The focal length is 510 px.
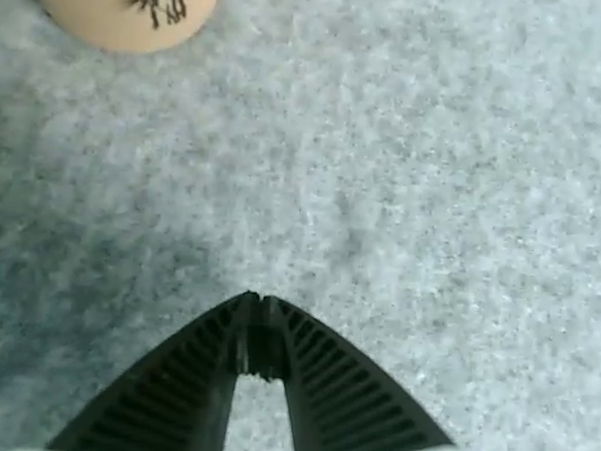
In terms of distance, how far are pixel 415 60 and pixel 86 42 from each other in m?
0.101

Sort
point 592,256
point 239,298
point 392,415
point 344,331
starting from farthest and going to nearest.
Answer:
point 592,256, point 344,331, point 239,298, point 392,415

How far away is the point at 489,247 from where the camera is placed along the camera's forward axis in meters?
0.163

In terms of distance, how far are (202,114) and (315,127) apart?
0.034 m

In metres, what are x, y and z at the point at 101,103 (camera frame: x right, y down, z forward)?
(-0.054, -0.033, 0.139)

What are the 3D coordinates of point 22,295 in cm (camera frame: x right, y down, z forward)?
(-6.9, 1.7, 12.7)

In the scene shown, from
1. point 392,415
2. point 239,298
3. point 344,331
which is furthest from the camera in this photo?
point 344,331

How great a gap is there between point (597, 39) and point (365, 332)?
143 millimetres

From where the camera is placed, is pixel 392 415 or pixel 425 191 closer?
pixel 392 415

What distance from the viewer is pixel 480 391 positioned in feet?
0.504

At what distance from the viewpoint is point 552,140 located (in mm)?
177

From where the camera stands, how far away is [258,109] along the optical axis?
15.1cm

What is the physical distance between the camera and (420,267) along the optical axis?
15.6cm

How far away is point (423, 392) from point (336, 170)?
0.227 feet

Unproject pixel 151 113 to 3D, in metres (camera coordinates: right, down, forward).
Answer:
(-0.042, -0.031, 0.142)

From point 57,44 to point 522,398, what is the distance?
168 mm

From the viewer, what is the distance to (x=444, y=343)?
0.153m

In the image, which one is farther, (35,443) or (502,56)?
(502,56)

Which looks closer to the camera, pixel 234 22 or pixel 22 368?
pixel 22 368

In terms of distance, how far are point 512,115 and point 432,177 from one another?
40mm

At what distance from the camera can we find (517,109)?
0.176 m

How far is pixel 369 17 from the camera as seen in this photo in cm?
16.7

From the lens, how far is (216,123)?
0.481 ft
